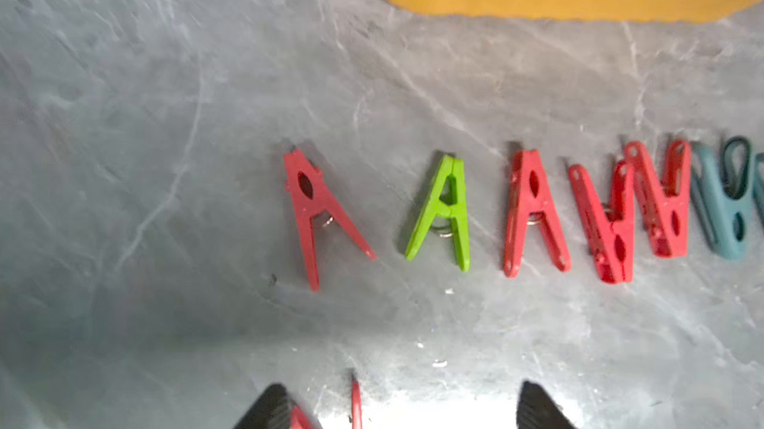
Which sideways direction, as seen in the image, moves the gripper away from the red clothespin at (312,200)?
Right
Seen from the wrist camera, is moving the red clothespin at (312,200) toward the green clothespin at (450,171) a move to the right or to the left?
Right
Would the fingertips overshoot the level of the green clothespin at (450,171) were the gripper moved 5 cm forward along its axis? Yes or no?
No
